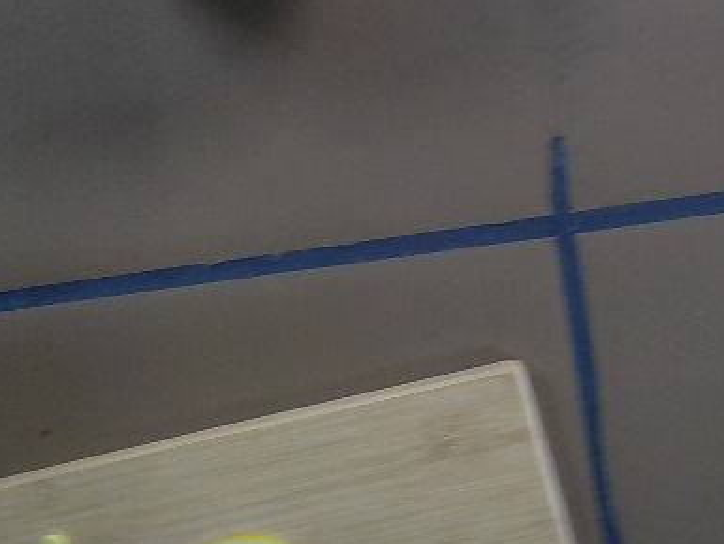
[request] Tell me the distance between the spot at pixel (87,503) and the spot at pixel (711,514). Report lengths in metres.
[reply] 0.292
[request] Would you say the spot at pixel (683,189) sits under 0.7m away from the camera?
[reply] Yes.
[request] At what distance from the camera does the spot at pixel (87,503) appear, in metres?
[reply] 0.425
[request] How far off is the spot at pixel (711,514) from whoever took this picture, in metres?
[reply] 0.393
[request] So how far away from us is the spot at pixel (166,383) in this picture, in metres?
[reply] 0.428
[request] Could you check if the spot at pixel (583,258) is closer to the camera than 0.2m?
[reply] No.
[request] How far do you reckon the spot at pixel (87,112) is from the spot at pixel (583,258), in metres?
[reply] 0.243
